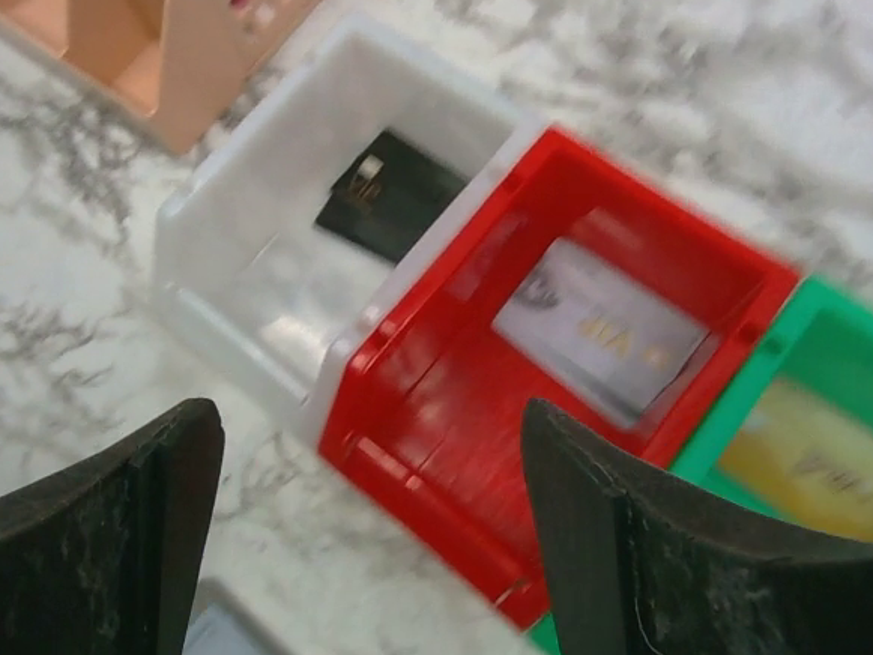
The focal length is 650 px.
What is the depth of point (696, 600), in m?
0.06
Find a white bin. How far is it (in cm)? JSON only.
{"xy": [266, 287], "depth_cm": 36.9}
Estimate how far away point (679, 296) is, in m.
0.31
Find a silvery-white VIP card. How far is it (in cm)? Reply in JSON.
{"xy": [592, 326], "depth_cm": 33.1}
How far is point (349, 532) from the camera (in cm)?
32.4
